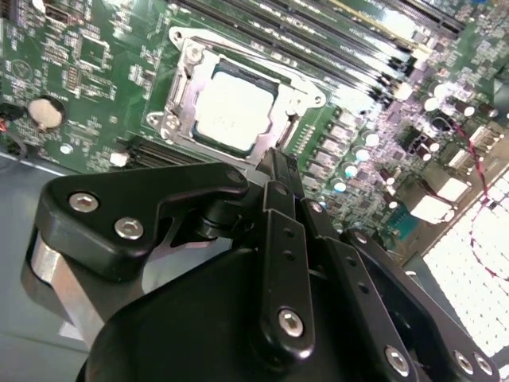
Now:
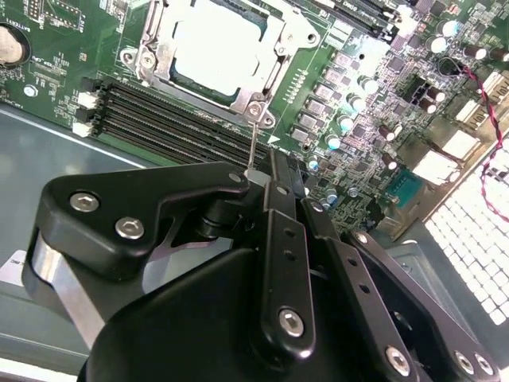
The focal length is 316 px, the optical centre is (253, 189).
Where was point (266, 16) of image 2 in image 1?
[277, 84]
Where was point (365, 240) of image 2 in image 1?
on the gripper
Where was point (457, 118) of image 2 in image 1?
[450, 163]
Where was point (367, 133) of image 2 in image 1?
[369, 176]
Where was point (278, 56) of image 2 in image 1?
[289, 116]
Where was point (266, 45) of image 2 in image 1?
[278, 108]
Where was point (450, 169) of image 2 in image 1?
[445, 210]
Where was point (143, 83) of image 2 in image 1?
[168, 141]
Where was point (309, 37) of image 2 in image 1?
[316, 98]
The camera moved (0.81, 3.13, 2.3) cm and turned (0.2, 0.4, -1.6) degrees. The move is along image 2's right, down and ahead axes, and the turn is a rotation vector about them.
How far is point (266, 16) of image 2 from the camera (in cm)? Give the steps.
Match in image 1: (277, 84)
Lens distortion: small
Without the rotation = (277, 84) rotated by (-0.2, -0.4, 1.6) degrees = (278, 86)
Shift in y = 86 - 16 = 70 px
Pixels from centre = 86 - 189 = -103 px
Depth = (focal length × move down - pixels from centre × move ahead) / shift = (316 × 3.13 - (-103) × 2.3) / 70 = (989.08 - (-236.9)) / 70 = 1225.98 / 70 = 17.5 cm
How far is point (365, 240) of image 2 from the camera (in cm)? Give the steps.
Match in image 1: it moves with the camera, so can't triangulate
Estimated depth ≈ 11.6 cm
